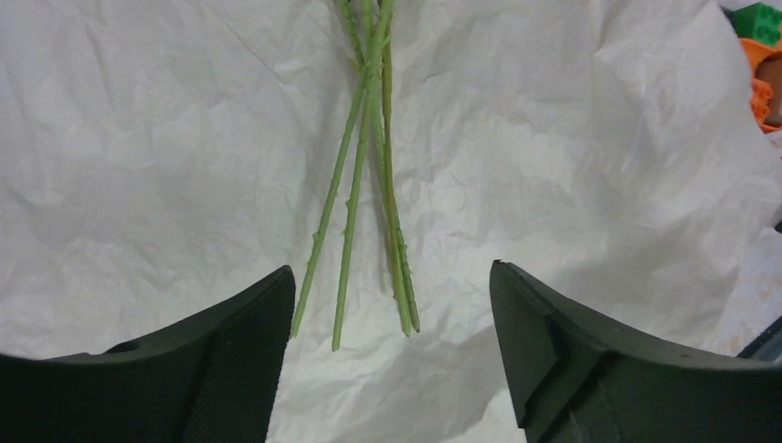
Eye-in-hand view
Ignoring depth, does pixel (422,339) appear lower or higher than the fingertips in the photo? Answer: lower
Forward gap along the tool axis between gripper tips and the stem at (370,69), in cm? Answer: about 14.3 cm
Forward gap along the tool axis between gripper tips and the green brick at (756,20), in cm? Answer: about 26.3 cm
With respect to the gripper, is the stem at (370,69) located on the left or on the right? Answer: left
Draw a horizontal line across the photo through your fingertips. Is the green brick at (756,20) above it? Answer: yes
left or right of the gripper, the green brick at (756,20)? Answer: right
